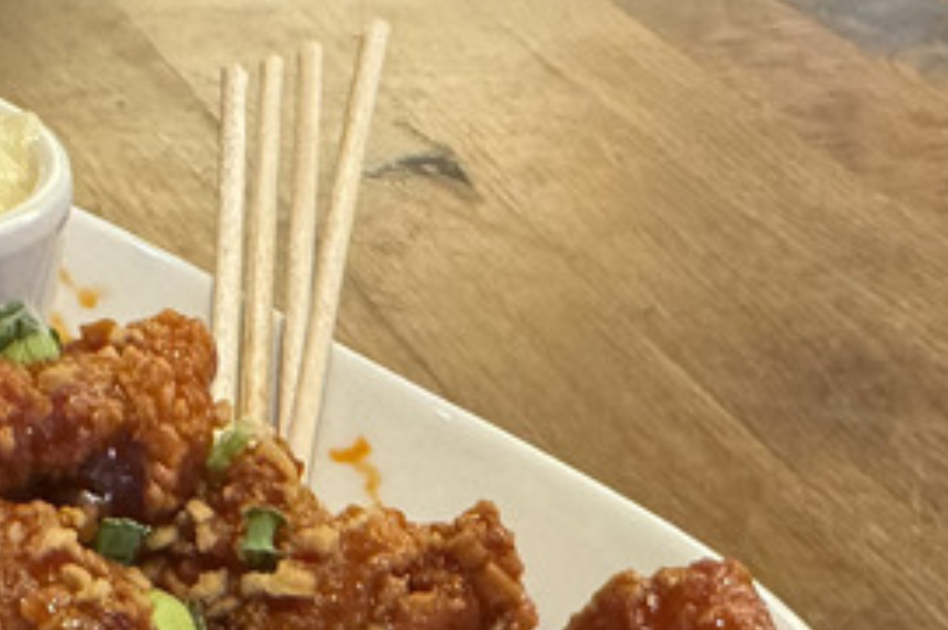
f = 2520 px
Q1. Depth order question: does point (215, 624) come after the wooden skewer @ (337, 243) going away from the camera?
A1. No.

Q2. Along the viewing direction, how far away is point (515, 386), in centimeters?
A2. 50.5 centimeters.

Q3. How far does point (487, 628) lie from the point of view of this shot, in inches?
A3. 13.9 inches.

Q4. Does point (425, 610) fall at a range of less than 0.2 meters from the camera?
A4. No.

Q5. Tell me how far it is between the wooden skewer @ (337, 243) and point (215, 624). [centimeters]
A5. 13.2 centimeters.

